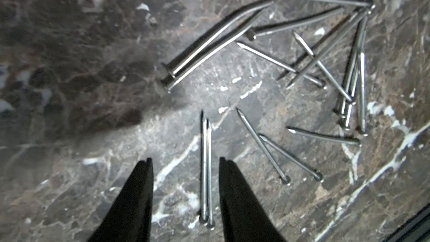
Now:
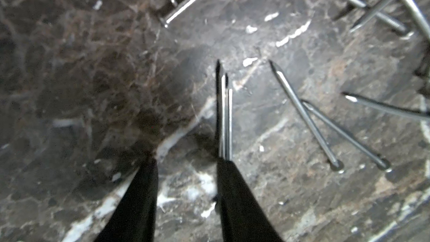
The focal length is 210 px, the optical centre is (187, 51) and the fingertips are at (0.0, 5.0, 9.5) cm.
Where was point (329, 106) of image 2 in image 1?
[278, 137]
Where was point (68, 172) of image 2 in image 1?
[90, 199]
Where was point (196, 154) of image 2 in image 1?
[185, 178]
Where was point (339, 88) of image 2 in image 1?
[284, 124]
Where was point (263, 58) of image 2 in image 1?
[231, 107]
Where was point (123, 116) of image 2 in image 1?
[134, 153]
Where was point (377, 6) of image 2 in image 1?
[304, 70]
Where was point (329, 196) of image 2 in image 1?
[283, 204]
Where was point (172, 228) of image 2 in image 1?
[166, 239]
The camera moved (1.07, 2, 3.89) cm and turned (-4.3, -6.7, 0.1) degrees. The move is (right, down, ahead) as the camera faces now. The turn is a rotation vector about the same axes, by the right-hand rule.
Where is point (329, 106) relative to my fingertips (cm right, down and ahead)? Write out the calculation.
Match in image 1: (278, 137)
Lens distortion: small
With the camera's turn undone = (278, 137) rotated by (4.3, 6.7, -0.1) degrees = (306, 123)
Disparity in x = 306 − 329 = -23 px
Pixels from centre = 306 − 187 = 119 px
Depth = (focal length × move right − pixels from centre × move ahead) / disparity = (210 × 1.07 − 119 × 3.89) / (-23) = (224.7 − 462.91) / (-23) = -238.21 / (-23) = 10.4 cm
Right of the camera = (x − centre x) × depth / focal length = (329 − 187) × 10.4 / 210 = 7.0 cm
Down from the camera = (y − centre y) × depth / focal length = (106 − 51) × 10.4 / 210 = 2.7 cm
Offset = (right, down, depth) − fingertips = (7.0, 2.7, 10.4) − (0.0, 5.0, 9.5) = (7.0, -2.3, 0.9) cm
Between the fingers? no
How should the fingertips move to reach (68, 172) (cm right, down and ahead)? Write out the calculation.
Match in image 1: (90, 199)
Lens distortion: small
With the camera's turn undone = (90, 199) rotated by (4.3, 6.7, -0.1) degrees = (122, 171)
Disparity in x = 122 − 68 = 54 px
Pixels from centre = 122 − 187 = -65 px
Depth = (focal length × move right − pixels from centre × move ahead) / disparity = (210 × 1.07 − (-65) × 3.89) / 54 = (224.7 − (-252.85)) / 54 = 477.55 / 54 = 8.8 cm
Right of the camera ≈ -5.0 cm
Down from the camera ≈ 4.8 cm
Offset = (right, down, depth) − fingertips = (-5.0, 4.8, 8.8) − (0.0, 5.0, 9.5) = (-5.0, -0.2, -0.7) cm
Between the fingers? no
